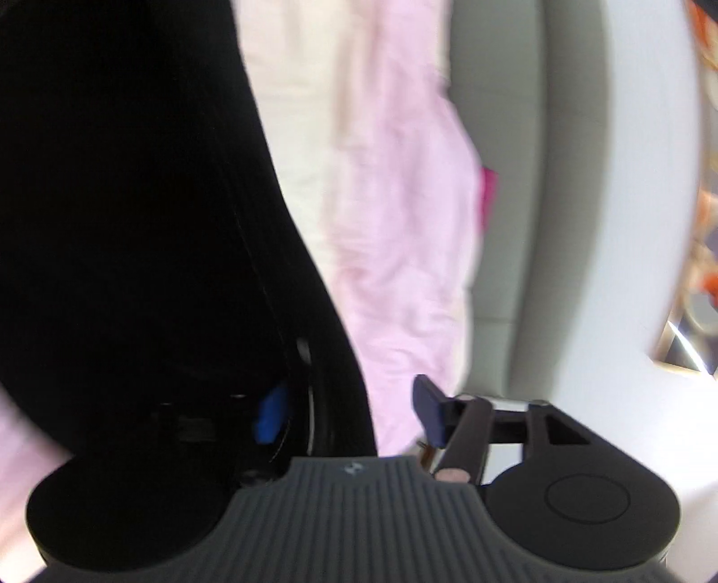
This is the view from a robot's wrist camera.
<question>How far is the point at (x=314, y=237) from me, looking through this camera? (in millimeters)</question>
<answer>332 mm</answer>
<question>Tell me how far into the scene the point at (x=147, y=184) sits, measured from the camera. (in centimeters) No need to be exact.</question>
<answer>13 cm</answer>
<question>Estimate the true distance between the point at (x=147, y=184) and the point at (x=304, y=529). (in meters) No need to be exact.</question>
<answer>0.16 m</answer>
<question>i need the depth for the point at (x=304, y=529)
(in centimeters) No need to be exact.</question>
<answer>4 cm</answer>
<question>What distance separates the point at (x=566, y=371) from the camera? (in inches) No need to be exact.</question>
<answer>43 in</answer>
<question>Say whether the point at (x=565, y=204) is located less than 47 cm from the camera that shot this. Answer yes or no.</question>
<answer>no</answer>
